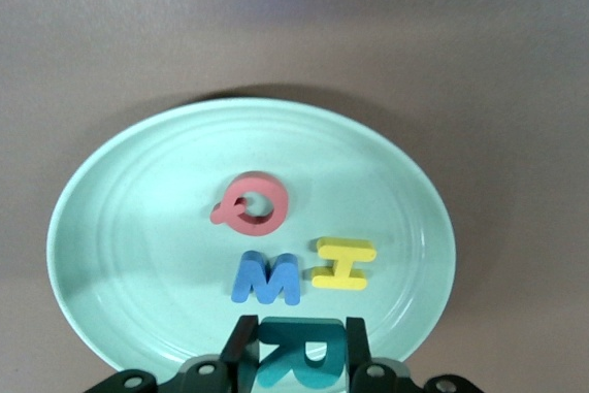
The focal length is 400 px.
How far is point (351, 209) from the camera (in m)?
0.209
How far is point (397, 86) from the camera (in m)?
0.183
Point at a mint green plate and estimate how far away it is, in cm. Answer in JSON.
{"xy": [117, 258], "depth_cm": 20.9}
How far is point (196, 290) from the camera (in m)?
0.229
